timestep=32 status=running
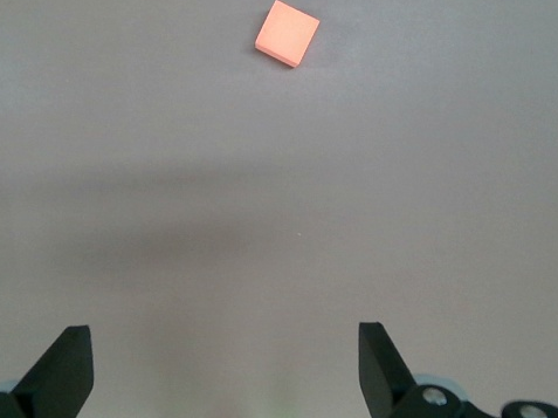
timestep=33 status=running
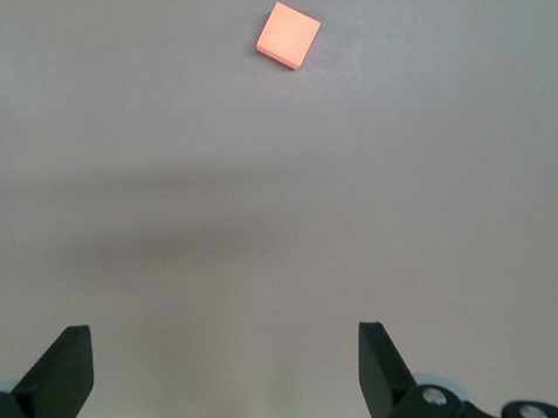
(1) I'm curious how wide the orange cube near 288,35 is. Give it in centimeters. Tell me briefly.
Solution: For the orange cube near 288,35, the width is 6.5 cm.
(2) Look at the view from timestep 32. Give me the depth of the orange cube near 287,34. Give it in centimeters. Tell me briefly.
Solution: The orange cube near 287,34 has a depth from the camera of 56.6 cm.
